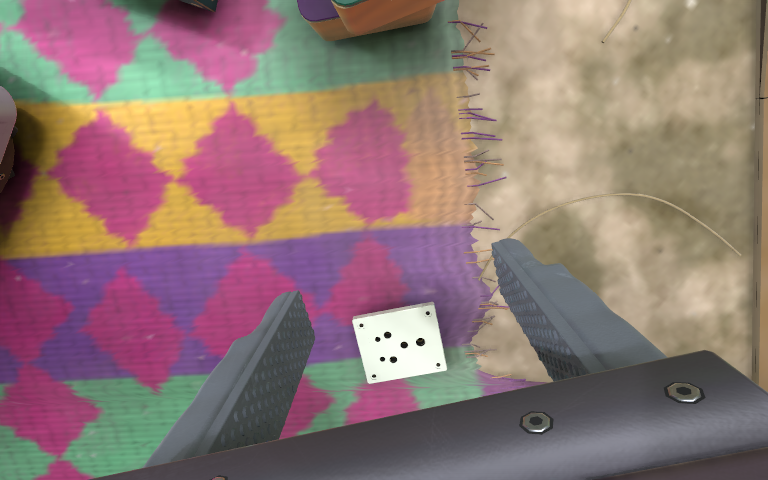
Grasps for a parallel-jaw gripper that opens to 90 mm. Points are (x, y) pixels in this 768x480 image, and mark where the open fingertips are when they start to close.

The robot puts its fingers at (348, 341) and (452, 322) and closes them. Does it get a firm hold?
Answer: Yes

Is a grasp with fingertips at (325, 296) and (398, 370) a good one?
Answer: No

